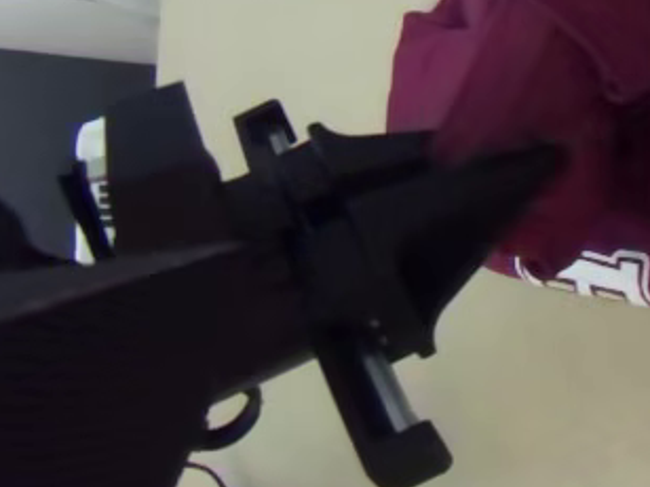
- Given the surface at (632, 273) and the surface at (220, 163), return the one closer to the camera.
- The surface at (632, 273)
- How far away from the viewer does the surface at (416, 146) sit, in cm?
- 23.8 centimetres
- ok so the surface at (351, 110) and the surface at (575, 327), which one is further away from the camera in this shot
- The surface at (351, 110)
- Need depth of the surface at (85, 1) from the camera. Give it in cm.
- 123.1 centimetres
- What's the z-distance of the surface at (298, 237) from the camera, in cm?
- 22.1 centimetres
- Can you estimate how far the surface at (632, 273) is from the surface at (575, 327), in cm?
- 6.8 centimetres
